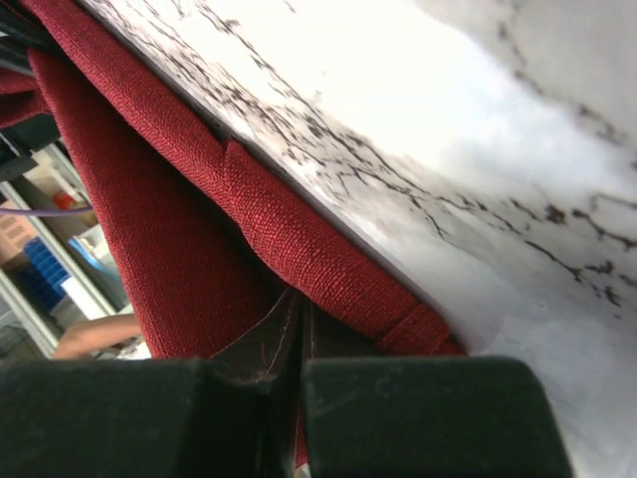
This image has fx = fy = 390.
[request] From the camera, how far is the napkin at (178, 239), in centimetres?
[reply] Approximately 13.2cm.
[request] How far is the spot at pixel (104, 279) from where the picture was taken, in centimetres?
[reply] The depth is 214.7cm.
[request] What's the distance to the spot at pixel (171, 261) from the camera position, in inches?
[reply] 5.0in, roughly.
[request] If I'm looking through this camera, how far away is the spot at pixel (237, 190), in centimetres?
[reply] The spot at pixel (237, 190) sits about 10.8cm away.
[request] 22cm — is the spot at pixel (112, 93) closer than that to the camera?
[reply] Yes.
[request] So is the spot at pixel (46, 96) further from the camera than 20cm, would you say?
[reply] No.
